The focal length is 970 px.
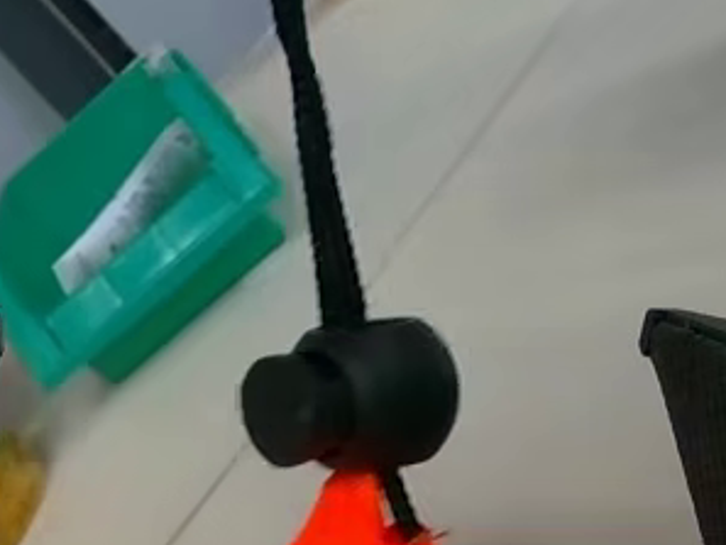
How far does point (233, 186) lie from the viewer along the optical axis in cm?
35.4

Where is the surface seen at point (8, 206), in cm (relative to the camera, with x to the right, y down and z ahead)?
(-17.9, -3.4, 46.7)

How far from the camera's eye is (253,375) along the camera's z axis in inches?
3.56

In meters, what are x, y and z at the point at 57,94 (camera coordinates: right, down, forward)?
(-0.304, -0.178, 0.925)

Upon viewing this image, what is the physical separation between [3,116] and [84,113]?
48.6 cm

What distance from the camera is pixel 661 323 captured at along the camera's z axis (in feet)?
0.353

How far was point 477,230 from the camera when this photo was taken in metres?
0.286

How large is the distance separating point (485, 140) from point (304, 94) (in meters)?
0.196

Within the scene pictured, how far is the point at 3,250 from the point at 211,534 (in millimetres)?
213

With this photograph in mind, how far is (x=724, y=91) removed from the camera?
0.257 metres

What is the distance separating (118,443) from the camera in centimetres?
34.2

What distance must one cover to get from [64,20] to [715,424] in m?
0.872

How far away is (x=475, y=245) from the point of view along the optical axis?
28.0 centimetres

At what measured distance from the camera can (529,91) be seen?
1.106ft

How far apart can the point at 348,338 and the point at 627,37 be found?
0.260m

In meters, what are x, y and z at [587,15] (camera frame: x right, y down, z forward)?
(0.079, -0.092, 0.354)

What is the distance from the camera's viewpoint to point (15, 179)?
1.599 ft
